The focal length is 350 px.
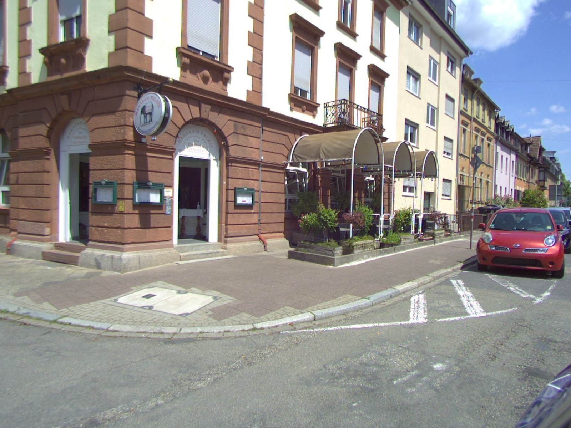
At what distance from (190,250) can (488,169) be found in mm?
31377

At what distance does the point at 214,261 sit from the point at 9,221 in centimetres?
618

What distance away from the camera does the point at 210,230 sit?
9700 millimetres

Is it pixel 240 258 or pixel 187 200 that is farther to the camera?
pixel 187 200

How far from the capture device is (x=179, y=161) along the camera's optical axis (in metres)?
10.8

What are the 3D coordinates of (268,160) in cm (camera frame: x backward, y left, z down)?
(-1101, 54, -161)

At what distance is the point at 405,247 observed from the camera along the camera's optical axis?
37.4ft

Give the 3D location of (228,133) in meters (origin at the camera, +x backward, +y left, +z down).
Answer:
(-9.58, 1.55, -2.12)

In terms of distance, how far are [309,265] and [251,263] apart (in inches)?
55.1

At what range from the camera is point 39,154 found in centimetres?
878

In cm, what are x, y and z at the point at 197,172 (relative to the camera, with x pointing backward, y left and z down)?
(-1091, 274, -124)

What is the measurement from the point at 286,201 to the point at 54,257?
6.92m

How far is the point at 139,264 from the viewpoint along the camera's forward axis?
25.2ft

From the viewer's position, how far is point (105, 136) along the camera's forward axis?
303 inches

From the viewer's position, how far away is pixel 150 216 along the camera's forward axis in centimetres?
794

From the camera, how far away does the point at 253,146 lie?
10316mm

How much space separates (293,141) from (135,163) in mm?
5679

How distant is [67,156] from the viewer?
889 centimetres

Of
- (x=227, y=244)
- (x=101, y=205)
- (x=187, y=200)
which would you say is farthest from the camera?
(x=187, y=200)

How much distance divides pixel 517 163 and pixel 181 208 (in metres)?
43.4

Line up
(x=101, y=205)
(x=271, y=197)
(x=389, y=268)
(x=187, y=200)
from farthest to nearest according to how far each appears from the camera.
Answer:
(x=187, y=200) → (x=271, y=197) → (x=389, y=268) → (x=101, y=205)

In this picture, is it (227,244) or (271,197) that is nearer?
(227,244)

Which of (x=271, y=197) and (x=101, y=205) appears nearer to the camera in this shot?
(x=101, y=205)
